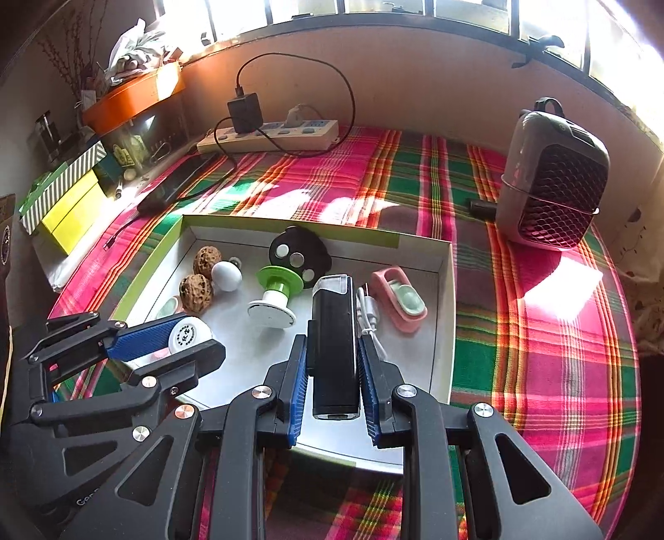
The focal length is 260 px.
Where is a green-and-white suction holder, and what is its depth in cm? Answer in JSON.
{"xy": [282, 283], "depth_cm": 17.0}
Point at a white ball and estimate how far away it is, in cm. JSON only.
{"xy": [227, 276], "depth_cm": 18.3}
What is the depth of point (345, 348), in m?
0.10
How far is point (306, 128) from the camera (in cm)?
34.2
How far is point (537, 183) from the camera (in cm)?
14.6
